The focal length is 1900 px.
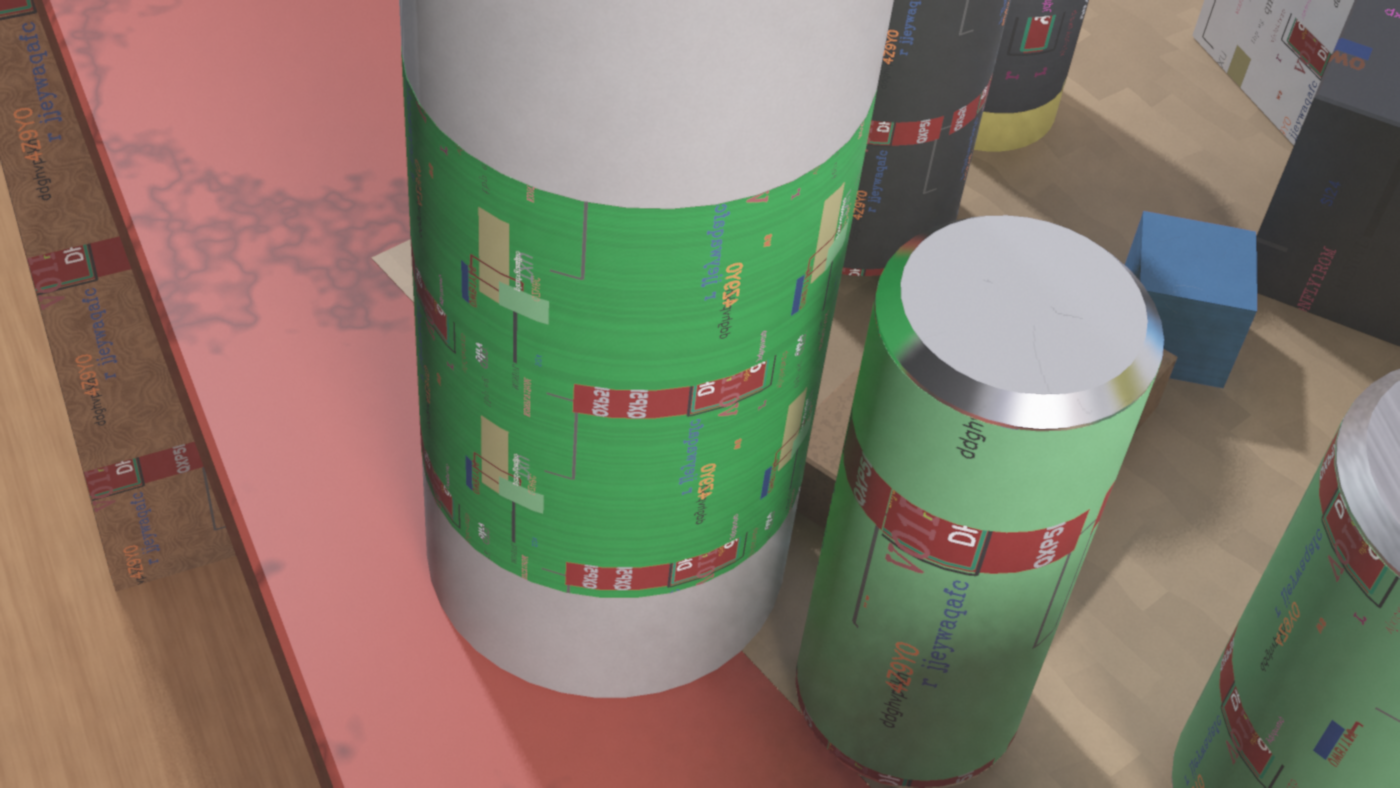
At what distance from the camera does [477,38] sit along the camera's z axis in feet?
1.008

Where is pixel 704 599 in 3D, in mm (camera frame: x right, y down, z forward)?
(1, 45, 418)

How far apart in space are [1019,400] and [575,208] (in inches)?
3.29

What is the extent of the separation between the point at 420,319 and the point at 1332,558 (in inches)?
7.16

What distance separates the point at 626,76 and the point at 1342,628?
0.547 feet

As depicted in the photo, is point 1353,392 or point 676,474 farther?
point 1353,392

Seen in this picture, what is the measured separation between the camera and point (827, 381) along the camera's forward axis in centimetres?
50.8

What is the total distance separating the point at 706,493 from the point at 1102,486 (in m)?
0.081

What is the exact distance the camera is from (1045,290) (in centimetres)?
34.7

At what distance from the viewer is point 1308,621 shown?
0.358 meters

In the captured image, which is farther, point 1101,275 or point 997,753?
point 997,753

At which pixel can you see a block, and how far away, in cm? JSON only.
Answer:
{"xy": [1198, 291], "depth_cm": 49.8}

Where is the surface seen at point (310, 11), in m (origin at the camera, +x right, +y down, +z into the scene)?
(-0.122, -0.120, 0.594)

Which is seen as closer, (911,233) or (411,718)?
(411,718)

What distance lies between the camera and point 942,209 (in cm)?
52.0

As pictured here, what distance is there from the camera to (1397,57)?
0.505 metres

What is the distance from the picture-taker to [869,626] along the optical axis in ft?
1.275

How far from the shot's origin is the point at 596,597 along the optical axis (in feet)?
1.340
